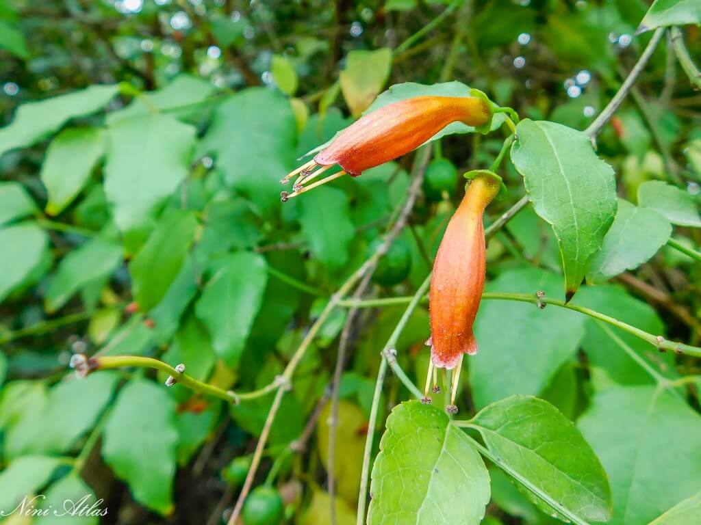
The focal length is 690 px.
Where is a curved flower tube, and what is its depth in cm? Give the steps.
Location: (459, 281)
Endpoints: (448, 409), (480, 170)
Size in the image = sqrt((480 - 448)^2 + (409 - 170)^2) = 241 px
Physical size: about 3.3 cm
Distance from the camera = focal length * physical size / size in the image = 690 * 3.3 / 241 = 9.4 cm
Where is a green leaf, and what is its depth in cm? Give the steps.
Location: (567, 191)
Endpoints: (542, 120), (585, 273)
Size in the image = sqrt((585 - 542)^2 + (273 - 120)^2) = 159 px
Physical size: about 2.2 cm
Distance from the camera = focal length * physical size / size in the image = 690 * 2.2 / 159 = 9.5 cm
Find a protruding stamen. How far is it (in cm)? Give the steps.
Location: (313, 185)
Endpoints: (282, 199), (345, 171)
Size in the image = sqrt((345 - 282)^2 + (199 - 171)^2) = 69 px
Physical size: about 1.0 cm
Distance from the camera = focal length * physical size / size in the image = 690 * 1.0 / 69 = 10.0 cm
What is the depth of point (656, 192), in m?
0.122
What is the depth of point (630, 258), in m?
0.103
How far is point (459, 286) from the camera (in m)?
0.093
